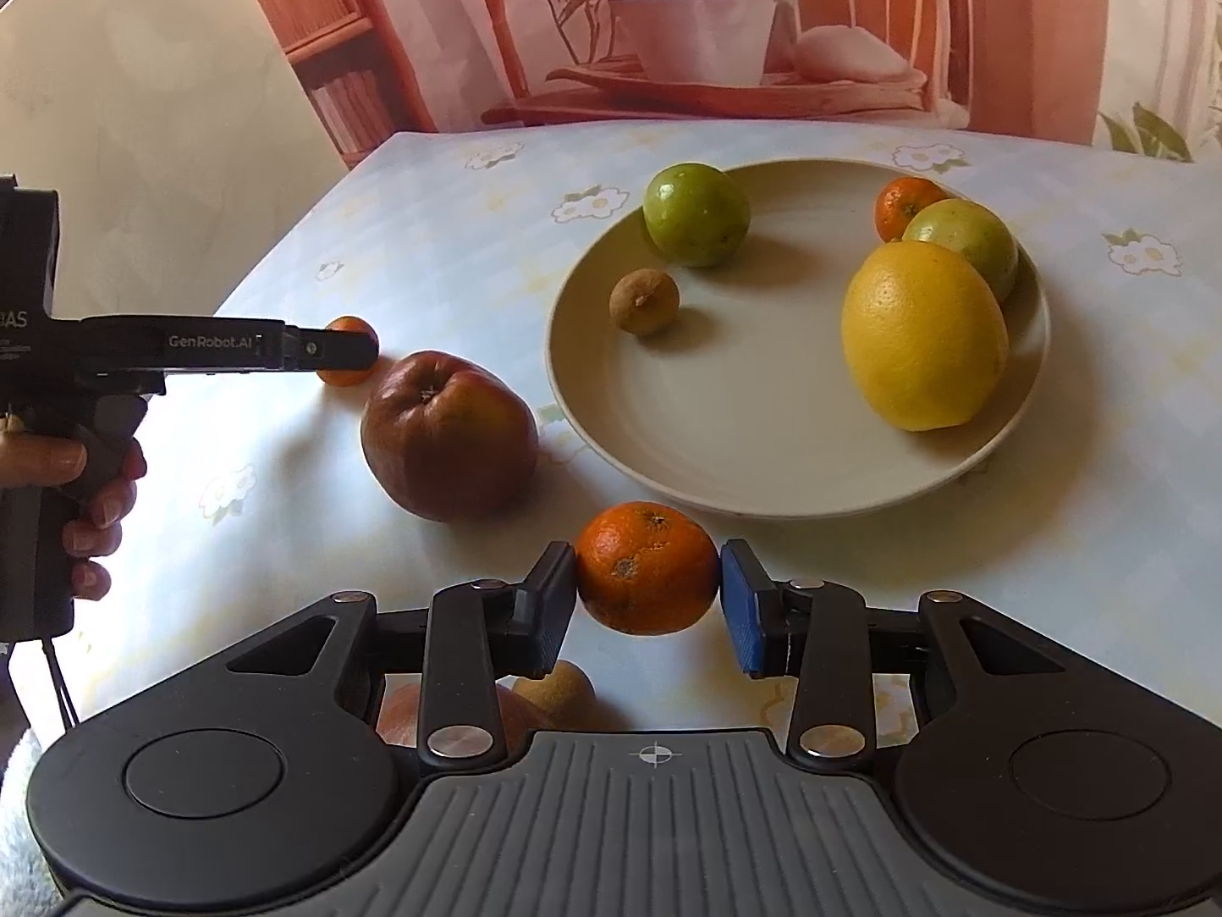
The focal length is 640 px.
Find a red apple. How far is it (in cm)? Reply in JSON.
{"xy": [448, 441], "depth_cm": 19.8}
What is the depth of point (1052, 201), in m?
0.274
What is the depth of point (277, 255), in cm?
44.9
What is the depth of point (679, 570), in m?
0.136
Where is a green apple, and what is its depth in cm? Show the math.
Position in the image: (698, 215)
Edges: (656, 175), (733, 253)
Size in pixels = sqrt((733 - 656)**2 + (253 - 175)**2) = 110 px
Real size ~ 4.9 cm
Depth = focal length * real size / size in pixels = 640 * 4.9 / 110 = 28.5 cm
